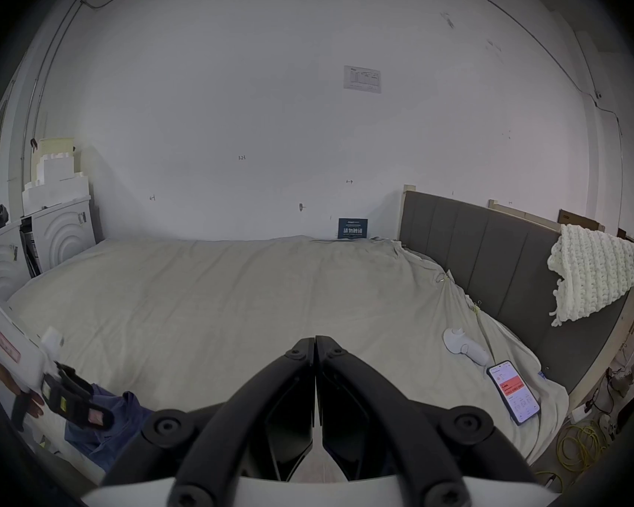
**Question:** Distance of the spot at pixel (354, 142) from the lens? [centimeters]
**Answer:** 106.6

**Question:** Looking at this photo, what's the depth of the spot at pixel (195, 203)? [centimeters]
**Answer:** 111.1

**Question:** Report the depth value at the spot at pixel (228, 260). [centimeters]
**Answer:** 84.5

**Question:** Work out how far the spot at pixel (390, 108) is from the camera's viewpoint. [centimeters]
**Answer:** 99.7

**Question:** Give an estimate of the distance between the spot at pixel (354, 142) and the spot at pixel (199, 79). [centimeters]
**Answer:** 102.7

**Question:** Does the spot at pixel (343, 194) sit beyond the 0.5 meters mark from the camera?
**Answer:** Yes.

